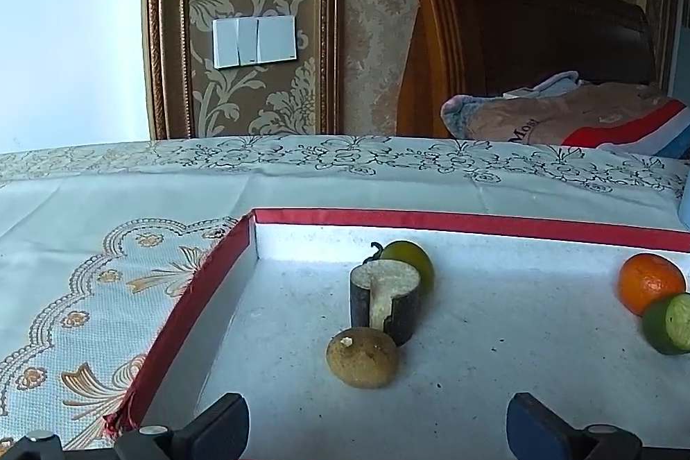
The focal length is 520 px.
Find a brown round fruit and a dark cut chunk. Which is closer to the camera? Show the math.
Brown round fruit: pixel (363, 357), depth ≈ 21.9 cm
Dark cut chunk: pixel (385, 301), depth ≈ 24.3 cm
Depths: 21.9 < 24.3
Closer: brown round fruit
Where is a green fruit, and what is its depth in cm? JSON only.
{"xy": [408, 259], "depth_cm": 27.8}
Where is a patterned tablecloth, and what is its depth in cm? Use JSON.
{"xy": [3, 301], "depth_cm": 27.2}
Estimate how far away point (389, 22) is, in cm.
112.0
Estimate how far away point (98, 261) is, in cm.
32.1
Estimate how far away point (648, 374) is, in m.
0.24
